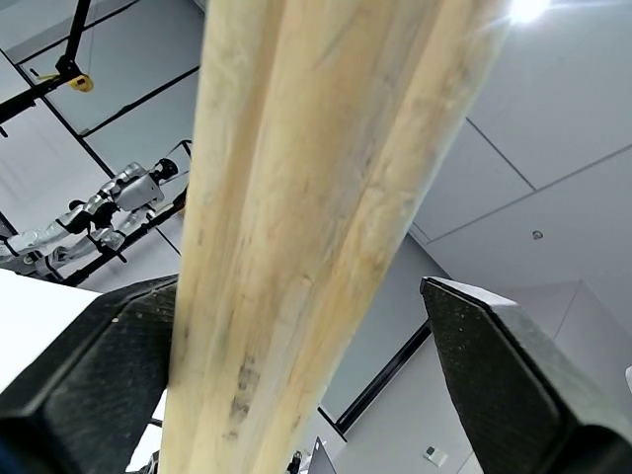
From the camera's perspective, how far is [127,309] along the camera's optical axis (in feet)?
0.22

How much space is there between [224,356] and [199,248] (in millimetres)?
27

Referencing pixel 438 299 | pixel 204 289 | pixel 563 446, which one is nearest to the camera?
pixel 563 446

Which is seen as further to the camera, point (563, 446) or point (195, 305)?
point (195, 305)

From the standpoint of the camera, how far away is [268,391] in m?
0.07

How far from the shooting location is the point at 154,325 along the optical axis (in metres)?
0.07

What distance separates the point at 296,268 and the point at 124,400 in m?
0.04

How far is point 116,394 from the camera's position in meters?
0.06

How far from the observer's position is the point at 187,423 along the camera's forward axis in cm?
8.2

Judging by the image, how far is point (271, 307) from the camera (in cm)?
6.6

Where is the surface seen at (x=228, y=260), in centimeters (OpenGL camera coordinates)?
(-1.8, 0.0, -6.3)

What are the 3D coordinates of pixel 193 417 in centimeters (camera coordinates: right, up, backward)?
(-3.3, -4.3, -8.1)

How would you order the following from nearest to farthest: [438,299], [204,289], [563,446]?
[563,446] < [204,289] < [438,299]

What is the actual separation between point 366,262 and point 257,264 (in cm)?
2.3

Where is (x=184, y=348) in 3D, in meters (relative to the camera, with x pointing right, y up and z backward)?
(-0.032, -0.021, -0.072)

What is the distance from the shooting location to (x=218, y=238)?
62mm

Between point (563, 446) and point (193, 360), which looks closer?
point (563, 446)

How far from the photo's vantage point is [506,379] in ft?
0.19

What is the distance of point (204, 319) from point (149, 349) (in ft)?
0.06

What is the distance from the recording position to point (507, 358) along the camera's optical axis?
2.33 inches
